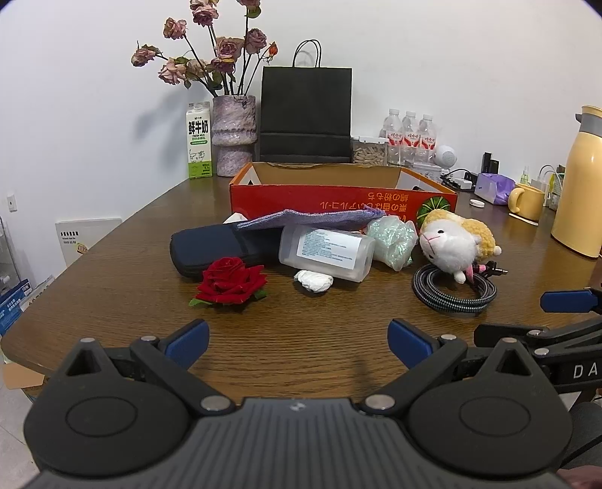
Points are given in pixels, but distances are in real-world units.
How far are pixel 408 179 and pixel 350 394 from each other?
1.604ft

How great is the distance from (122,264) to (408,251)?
34.7 cm

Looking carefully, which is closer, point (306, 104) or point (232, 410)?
point (232, 410)

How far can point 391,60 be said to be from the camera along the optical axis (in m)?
0.737

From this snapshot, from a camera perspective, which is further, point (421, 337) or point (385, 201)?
point (385, 201)

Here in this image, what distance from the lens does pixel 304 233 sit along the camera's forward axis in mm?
267

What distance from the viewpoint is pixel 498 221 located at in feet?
1.674

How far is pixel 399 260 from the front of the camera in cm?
29.3

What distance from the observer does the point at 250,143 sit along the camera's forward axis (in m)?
0.763

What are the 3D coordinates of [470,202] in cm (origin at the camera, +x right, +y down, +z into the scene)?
(44.3, -12.6, 62.4)

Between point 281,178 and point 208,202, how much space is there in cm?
16.0

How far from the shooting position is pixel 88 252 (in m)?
0.340

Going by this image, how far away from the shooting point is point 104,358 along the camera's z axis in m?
0.071

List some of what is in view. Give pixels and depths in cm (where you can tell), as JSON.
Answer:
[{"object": "iridescent bag", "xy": [393, 239], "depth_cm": 29.1}, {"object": "yellow mug", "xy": [527, 201], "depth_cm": 54.1}, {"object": "plush sheep", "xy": [455, 241], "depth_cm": 25.1}, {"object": "coiled braided cable", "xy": [452, 290]}, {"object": "dark pouch", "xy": [211, 246], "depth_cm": 28.7}, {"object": "yellow thermos", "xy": [581, 184]}]

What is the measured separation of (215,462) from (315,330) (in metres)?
0.187

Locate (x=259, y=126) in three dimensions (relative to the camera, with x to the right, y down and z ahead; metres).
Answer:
(-0.119, -0.376, 0.780)

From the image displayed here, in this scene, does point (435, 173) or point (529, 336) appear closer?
point (529, 336)

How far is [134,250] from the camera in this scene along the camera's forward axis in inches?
13.72
